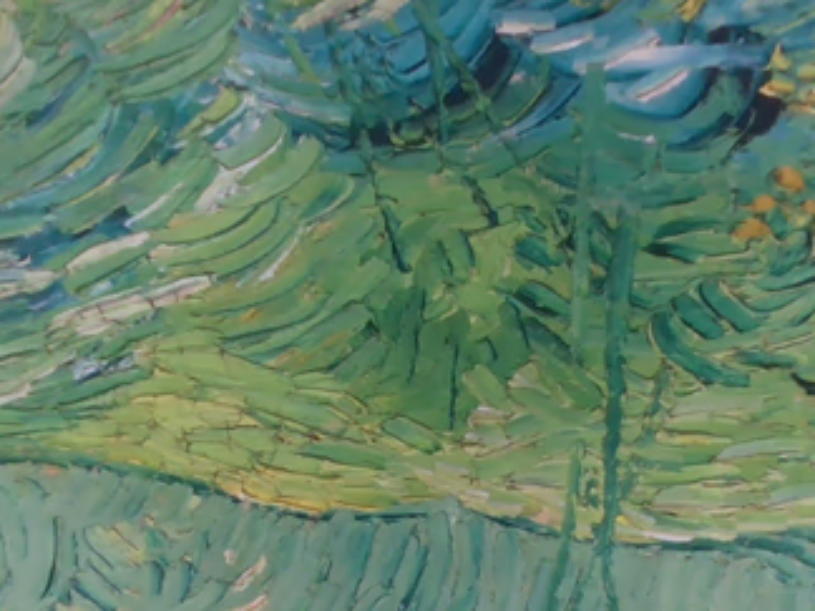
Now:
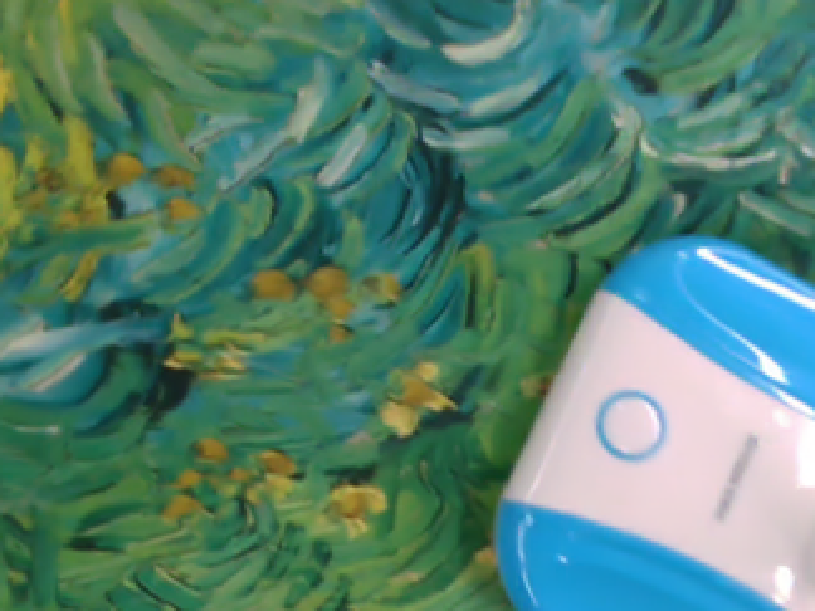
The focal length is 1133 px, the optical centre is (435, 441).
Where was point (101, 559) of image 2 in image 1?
[672, 267]
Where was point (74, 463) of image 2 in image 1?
[662, 174]
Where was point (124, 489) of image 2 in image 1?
[703, 204]
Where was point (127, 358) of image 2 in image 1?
[726, 81]
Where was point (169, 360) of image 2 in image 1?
[764, 88]
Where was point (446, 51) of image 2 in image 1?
out of view
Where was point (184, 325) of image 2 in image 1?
[784, 56]
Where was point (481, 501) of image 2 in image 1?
out of view
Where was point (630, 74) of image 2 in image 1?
out of view
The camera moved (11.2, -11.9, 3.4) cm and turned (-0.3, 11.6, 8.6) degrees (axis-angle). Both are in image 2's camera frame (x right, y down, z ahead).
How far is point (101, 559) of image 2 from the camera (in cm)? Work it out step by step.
In image 1: (672, 267)
Lens distortion: small
Corrected for the turn = (672, 267) rotated by (0.3, -11.6, -8.6) degrees = (412, 248)
Shift in x = 412 - 101 = 311 px
Pixels from centre = 412 - 435 = -23 px
Depth = (focal length × move right - pixels from centre × move ahead) / shift = (1133 × 11.2 - (-23) × 3.4) / 311 = (12689.6 - (-78.2)) / 311 = 12767.8 / 311 = 41.1 cm
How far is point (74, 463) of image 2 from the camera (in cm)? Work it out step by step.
In image 1: (662, 174)
Lens distortion: small
Corrected for the turn = (662, 174) rotated by (0.3, -11.6, -8.6) degrees = (389, 159)
Shift in x = 389 - 74 = 315 px
Pixels from centre = 389 - 435 = -46 px
Depth = (focal length × move right - pixels from centre × move ahead) / shift = (1133 × 11.2 - (-46) × 3.4) / 315 = (12689.6 - (-156.4)) / 315 = 12846 / 315 = 40.8 cm
